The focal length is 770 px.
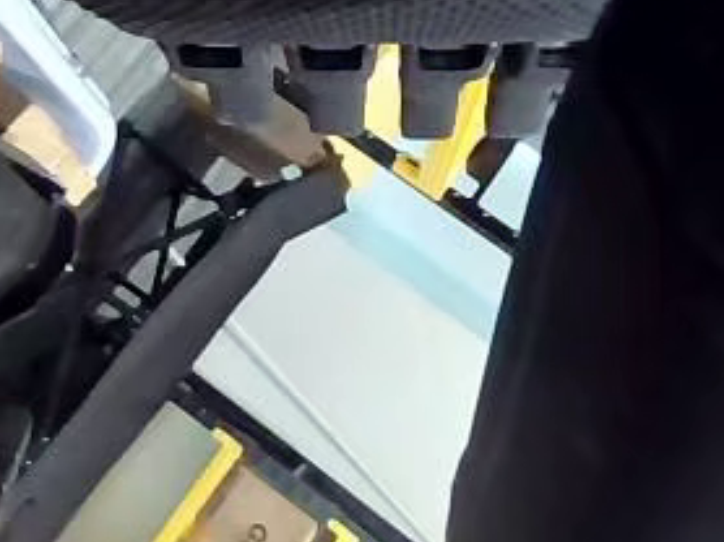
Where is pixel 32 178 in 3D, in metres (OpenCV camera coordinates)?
(-0.221, -0.062, 0.523)

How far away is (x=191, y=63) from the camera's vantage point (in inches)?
3.81

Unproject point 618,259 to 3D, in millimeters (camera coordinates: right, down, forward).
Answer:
(17, -1, 51)

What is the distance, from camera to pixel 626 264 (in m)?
0.051

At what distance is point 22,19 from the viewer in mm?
470

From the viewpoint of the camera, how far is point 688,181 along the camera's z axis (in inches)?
1.86

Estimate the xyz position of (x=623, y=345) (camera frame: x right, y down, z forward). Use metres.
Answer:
(0.017, 0.005, 0.052)

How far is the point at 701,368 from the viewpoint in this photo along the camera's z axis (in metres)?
0.048

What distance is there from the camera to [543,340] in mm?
58

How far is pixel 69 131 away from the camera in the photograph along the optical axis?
23.55 inches

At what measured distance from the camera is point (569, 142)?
5.5cm

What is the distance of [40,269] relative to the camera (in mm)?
597
